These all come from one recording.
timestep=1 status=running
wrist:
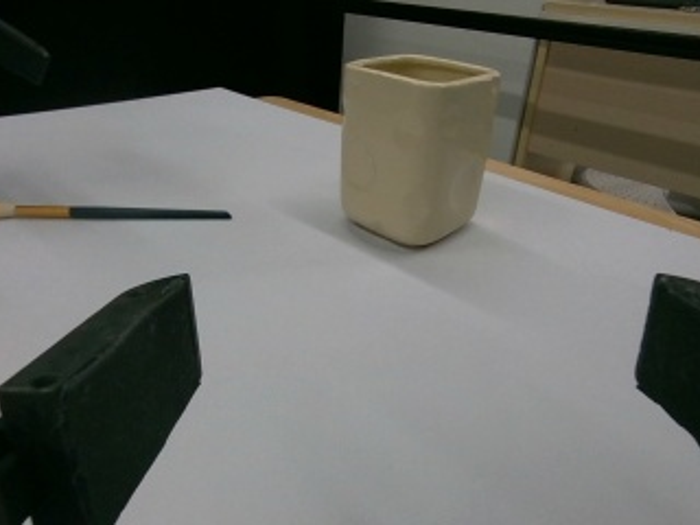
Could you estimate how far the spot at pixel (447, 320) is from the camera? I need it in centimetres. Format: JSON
{"result_cm": 25.1}

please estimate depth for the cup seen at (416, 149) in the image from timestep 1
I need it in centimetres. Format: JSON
{"result_cm": 27.3}

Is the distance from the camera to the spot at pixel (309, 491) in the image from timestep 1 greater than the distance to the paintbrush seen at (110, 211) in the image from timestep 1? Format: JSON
{"result": false}

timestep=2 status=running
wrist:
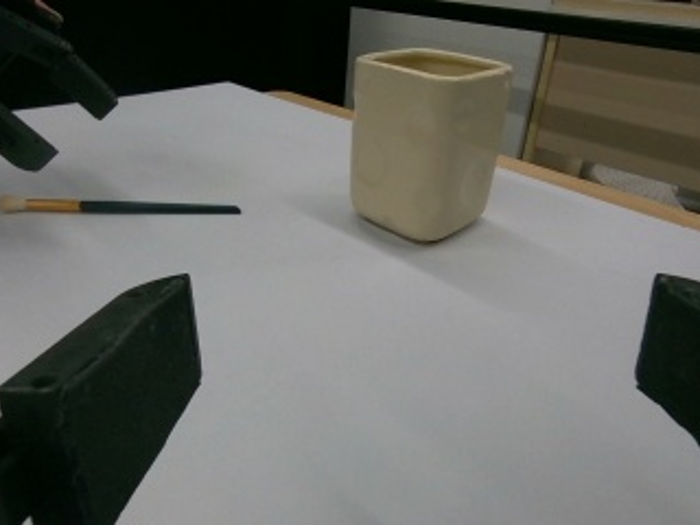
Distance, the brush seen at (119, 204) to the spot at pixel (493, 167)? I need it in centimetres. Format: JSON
{"result_cm": 26.0}

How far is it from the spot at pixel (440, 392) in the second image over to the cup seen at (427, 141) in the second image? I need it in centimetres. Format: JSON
{"result_cm": 14.2}

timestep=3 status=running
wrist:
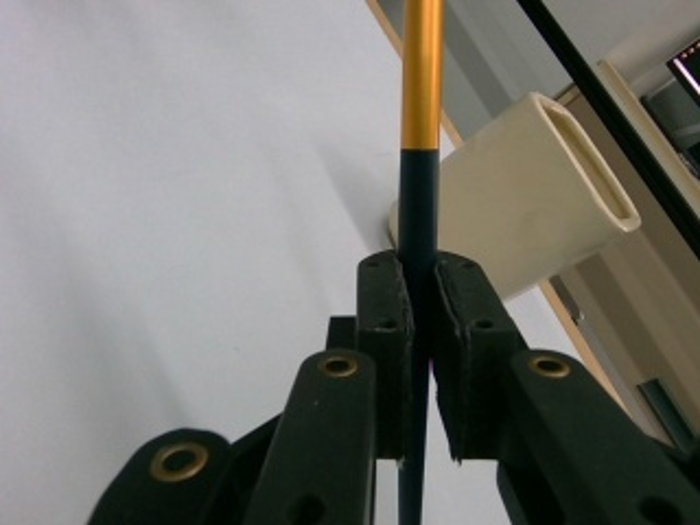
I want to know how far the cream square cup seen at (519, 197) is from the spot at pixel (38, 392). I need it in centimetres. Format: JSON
{"result_cm": 19.6}

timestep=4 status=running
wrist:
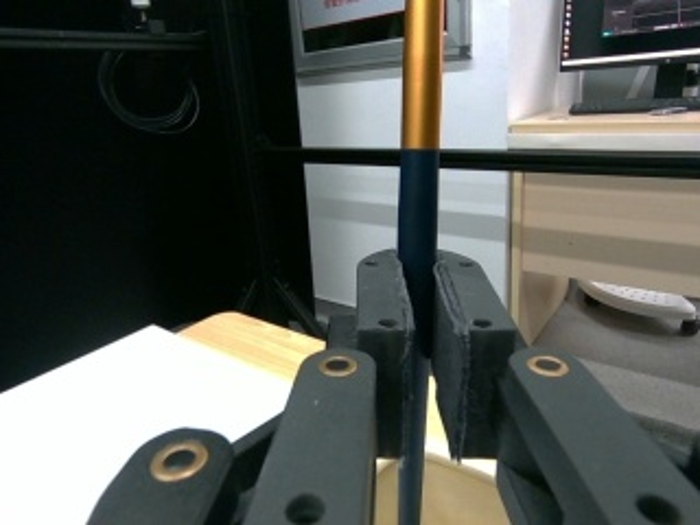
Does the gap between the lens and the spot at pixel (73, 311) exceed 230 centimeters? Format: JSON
{"result": false}

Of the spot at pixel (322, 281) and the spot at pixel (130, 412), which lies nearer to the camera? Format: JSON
{"result": "spot at pixel (130, 412)"}

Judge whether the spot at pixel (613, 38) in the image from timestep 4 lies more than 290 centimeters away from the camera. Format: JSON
{"result": false}

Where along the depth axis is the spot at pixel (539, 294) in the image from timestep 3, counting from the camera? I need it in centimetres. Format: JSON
{"result_cm": 39.3}

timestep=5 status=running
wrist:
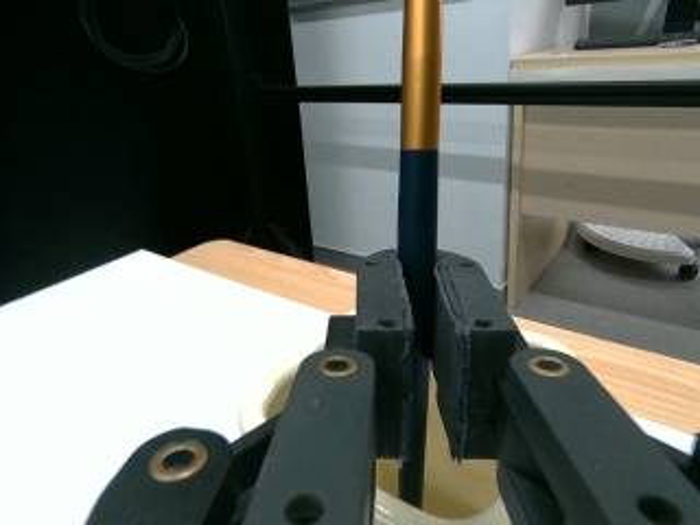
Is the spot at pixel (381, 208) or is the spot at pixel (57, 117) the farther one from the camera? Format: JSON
{"result": "spot at pixel (381, 208)"}

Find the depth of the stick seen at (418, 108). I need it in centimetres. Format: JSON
{"result_cm": 9.2}

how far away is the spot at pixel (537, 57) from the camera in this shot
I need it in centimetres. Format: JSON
{"result_cm": 114.8}

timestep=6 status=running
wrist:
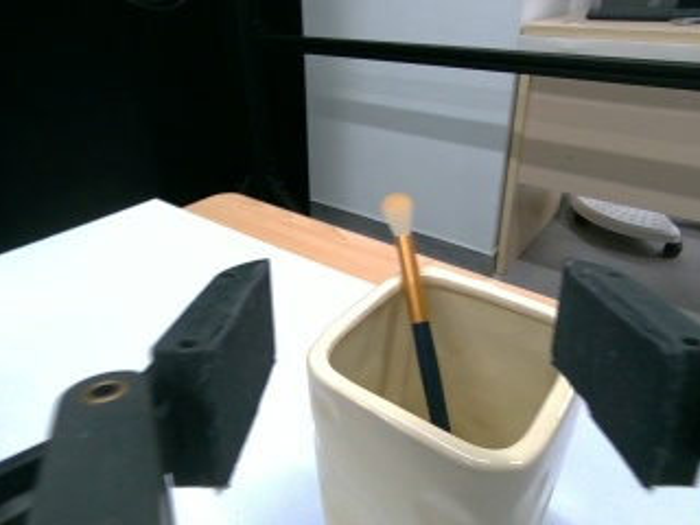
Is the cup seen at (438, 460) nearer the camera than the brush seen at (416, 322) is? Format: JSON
{"result": true}

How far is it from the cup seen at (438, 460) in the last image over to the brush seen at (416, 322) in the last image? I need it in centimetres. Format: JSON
{"result_cm": 6.8}

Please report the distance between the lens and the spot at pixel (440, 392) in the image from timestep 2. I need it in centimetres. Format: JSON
{"result_cm": 20.4}

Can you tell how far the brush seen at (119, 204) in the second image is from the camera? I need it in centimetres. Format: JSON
{"result_cm": 34.0}

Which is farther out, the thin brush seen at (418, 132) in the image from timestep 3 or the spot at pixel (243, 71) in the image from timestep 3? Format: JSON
{"result": "spot at pixel (243, 71) in the image from timestep 3"}

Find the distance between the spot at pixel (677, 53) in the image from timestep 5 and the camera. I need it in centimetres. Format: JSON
{"result_cm": 97.2}

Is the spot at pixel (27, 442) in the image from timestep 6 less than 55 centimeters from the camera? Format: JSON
{"result": true}

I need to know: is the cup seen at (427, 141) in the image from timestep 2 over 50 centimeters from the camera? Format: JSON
{"result": false}

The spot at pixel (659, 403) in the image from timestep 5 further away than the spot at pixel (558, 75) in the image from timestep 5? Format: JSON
{"result": false}

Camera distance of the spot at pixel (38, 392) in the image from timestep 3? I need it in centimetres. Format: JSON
{"result_cm": 12.6}

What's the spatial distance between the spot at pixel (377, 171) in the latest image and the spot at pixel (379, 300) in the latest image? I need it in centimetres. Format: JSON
{"result_cm": 149.9}

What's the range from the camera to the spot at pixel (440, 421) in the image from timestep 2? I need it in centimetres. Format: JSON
{"result_cm": 19.1}

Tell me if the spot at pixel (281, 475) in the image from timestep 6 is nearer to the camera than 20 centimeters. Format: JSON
{"result": false}

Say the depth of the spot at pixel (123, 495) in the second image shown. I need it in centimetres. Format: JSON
{"result_cm": 7.1}

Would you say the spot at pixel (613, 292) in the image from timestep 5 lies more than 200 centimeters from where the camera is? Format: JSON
{"result": false}

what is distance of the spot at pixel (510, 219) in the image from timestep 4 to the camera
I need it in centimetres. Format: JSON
{"result_cm": 131.2}

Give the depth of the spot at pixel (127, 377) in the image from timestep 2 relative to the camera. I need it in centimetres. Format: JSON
{"result_cm": 7.1}

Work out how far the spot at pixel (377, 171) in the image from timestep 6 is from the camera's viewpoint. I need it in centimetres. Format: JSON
{"result_cm": 164.4}

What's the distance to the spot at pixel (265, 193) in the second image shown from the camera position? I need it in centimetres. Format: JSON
{"result_cm": 37.7}

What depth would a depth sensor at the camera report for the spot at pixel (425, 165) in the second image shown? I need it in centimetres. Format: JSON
{"result_cm": 27.8}

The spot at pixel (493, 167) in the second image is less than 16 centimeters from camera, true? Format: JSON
{"result": false}

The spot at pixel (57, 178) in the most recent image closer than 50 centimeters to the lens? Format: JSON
{"result": false}

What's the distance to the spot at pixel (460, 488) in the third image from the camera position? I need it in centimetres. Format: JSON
{"result_cm": 21.0}

